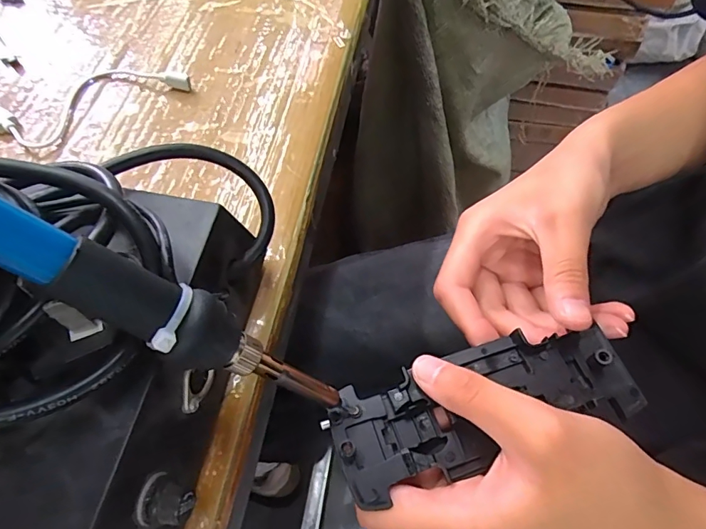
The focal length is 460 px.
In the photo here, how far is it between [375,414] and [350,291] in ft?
0.826

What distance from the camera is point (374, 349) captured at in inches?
16.52

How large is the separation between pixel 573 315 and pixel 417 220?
2.129 ft

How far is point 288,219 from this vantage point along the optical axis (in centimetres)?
23.8

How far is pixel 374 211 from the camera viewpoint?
2.615 ft

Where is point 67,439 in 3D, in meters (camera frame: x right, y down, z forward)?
(-0.084, 0.052, 0.133)

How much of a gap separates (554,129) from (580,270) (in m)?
0.992

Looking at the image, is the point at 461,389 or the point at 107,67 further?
the point at 107,67

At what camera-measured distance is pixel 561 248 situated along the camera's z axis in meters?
0.205

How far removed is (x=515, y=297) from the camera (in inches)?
9.38

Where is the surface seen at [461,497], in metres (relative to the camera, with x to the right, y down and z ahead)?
(0.040, 0.085, 0.167)

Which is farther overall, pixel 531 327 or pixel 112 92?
pixel 112 92

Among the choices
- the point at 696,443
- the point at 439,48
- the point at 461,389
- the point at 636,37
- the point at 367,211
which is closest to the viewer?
the point at 461,389

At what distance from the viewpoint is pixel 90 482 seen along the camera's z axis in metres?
0.127

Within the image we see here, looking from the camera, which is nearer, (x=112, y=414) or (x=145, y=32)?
(x=112, y=414)

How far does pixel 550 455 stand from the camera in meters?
0.157

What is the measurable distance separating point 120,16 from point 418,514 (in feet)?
1.185

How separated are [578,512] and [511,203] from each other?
13.4 centimetres

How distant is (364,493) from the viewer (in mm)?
173

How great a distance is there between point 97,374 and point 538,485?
147 mm

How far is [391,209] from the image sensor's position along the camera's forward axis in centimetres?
80.8

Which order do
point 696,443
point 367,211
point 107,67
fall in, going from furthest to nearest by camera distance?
1. point 367,211
2. point 107,67
3. point 696,443

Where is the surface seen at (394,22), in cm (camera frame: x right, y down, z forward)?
(5.2, -30.5, 57.7)
